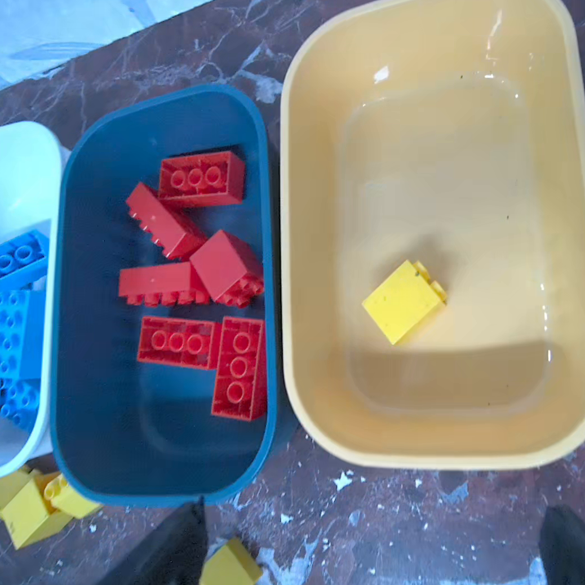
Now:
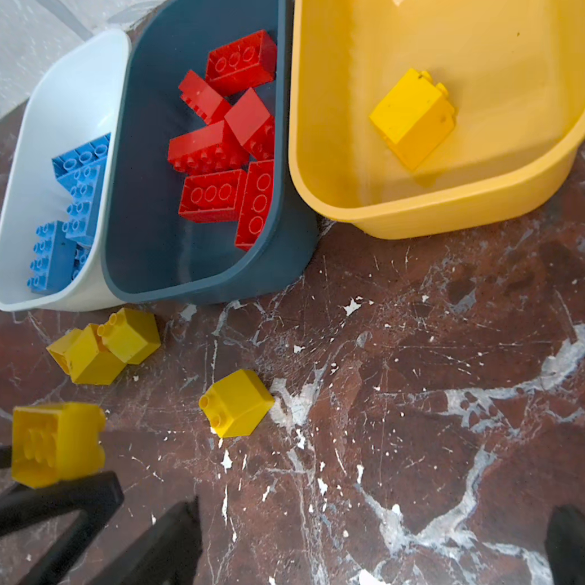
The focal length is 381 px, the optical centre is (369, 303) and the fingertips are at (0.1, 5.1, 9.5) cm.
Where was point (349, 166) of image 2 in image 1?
[335, 332]
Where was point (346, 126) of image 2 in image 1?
[333, 287]
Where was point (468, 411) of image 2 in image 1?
out of view
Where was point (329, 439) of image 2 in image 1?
out of view
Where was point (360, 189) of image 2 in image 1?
[345, 358]
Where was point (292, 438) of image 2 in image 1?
out of view
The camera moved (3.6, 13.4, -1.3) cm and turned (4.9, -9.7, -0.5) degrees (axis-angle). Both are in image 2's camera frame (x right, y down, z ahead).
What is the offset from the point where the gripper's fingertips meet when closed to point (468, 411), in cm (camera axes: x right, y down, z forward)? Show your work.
Match in image 1: out of view, so can't triangulate
Depth ≈ 21.8 cm
Right of the camera ≈ 5.7 cm
Down from the camera ≈ 5.8 cm
Offset = (right, down, depth) − fingertips = (5.7, 5.8, 21.8) − (0.1, 5.1, 9.5) = (5.6, 0.7, 12.3) cm
Between the fingers? no
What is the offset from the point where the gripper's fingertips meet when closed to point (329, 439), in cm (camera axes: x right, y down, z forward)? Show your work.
Match in image 1: out of view, so can't triangulate
Depth ≈ 25.0 cm
Right of the camera ≈ -2.6 cm
Down from the camera ≈ 8.3 cm
Offset = (right, down, depth) − fingertips = (-2.6, 8.3, 25.0) − (0.1, 5.1, 9.5) = (-2.7, 3.2, 15.5) cm
Between the fingers? no
